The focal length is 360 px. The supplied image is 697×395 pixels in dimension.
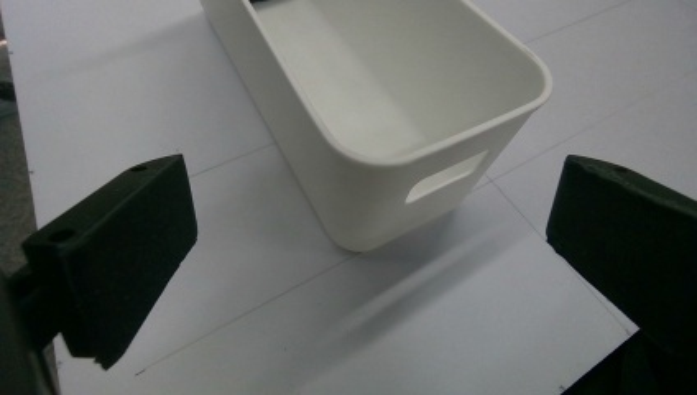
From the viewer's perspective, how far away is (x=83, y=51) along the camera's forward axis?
272mm

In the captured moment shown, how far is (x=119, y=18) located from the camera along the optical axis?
294mm

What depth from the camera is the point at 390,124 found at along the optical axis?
9.64 inches

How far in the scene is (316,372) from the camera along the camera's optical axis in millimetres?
169

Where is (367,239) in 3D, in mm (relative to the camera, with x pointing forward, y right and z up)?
(176, 9, -20)

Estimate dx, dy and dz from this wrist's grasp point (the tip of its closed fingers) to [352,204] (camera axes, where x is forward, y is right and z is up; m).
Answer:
(0.035, -0.003, -0.007)

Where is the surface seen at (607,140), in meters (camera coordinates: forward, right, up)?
(0.251, 0.183, 0.040)

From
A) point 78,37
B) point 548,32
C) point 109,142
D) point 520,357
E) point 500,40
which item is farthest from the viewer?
point 548,32

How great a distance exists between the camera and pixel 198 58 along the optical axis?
274 mm

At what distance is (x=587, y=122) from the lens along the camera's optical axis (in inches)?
10.17

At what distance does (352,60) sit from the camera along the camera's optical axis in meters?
0.274

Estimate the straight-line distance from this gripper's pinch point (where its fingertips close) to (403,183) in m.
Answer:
0.027

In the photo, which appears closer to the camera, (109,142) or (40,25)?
(109,142)

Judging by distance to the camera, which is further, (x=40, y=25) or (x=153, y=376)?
(x=40, y=25)

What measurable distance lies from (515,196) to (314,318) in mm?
143

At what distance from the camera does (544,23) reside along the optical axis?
1.042ft

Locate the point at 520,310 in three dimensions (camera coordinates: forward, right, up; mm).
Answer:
(188, 91, -59)

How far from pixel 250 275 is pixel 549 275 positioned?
165 mm

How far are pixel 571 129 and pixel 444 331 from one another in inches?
6.99

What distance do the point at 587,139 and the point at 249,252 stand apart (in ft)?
0.791

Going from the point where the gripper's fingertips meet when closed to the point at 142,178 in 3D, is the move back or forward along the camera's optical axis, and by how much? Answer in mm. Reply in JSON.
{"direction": "back", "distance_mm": 34}

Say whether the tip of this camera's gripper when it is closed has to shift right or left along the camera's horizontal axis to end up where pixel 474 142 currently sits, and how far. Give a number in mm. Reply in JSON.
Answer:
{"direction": "right", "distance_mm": 41}

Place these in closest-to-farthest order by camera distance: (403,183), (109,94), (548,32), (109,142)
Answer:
(403,183) → (109,142) → (109,94) → (548,32)

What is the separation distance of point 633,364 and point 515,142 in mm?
142

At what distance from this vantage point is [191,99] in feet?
0.828

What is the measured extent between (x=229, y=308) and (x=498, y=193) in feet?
0.563

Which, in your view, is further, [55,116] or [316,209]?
[55,116]
